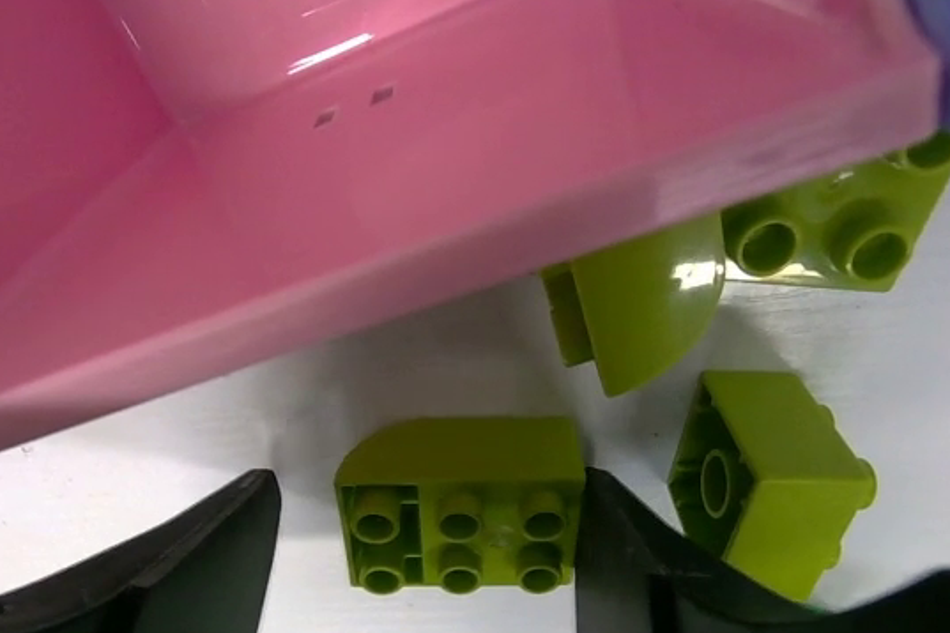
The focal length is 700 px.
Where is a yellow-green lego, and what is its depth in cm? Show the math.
Position in the image: (457, 503)
Edge pixels: (338, 505), (579, 505)
Span in the image = 579 − 338 = 241 px
True span ≈ 4.6 cm
Distance = focal length × true span ÷ span in the image = 700 × 4.6 ÷ 241 = 13.4 cm
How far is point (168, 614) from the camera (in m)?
0.093
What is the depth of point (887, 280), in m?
0.100
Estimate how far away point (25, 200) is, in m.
0.075
